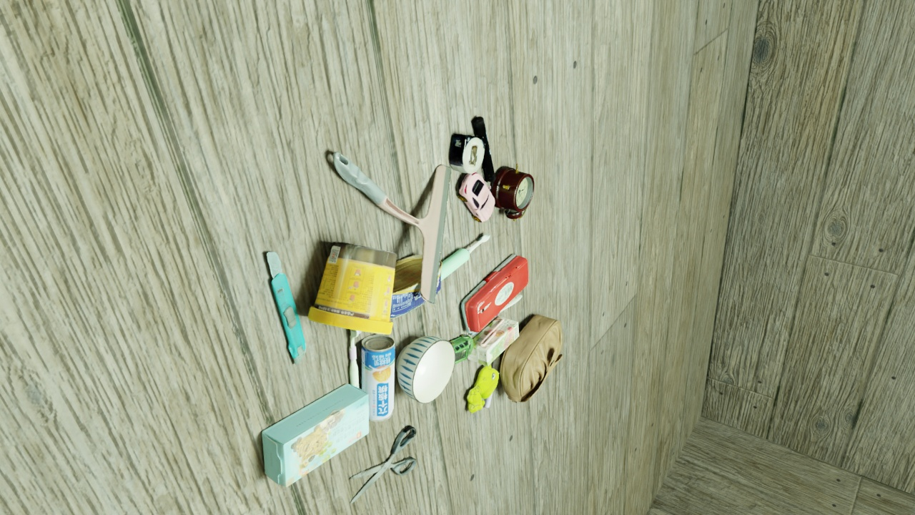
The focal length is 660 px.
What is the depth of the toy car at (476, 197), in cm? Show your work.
Opposite edges: (462, 176), (491, 216)
Actual size ≈ 9.0 cm
Size in the image = √((491 − 462)² + (216 − 176)²) = 49 px
Depth = focal length × actual size ÷ size in the image = 660 × 9.0 ÷ 49 = 121.2 cm
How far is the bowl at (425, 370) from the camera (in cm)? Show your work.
Opposite edges: (425, 336), (425, 403)
Actual size ≈ 11.6 cm
Size in the image = 403 − 336 = 67 px
Depth = focal length × actual size ÷ size in the image = 660 × 11.6 ÷ 67 = 114.3 cm
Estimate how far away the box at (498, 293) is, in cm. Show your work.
Opposite edges: (462, 323), (528, 265)
Actual size ≈ 17.8 cm
Size in the image = √((528 − 462)² + (323 − 265)²) = 88 px
Depth = focal length × actual size ÷ size in the image = 660 × 17.8 ÷ 88 = 133.5 cm
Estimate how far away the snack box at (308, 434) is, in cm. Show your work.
Opposite edges: (263, 465), (368, 397)
Actual size ≈ 18.7 cm
Size in the image = √((368 − 263)² + (465 − 397)²) = 125 px
Depth = focal length × actual size ÷ size in the image = 660 × 18.7 ÷ 125 = 98.7 cm
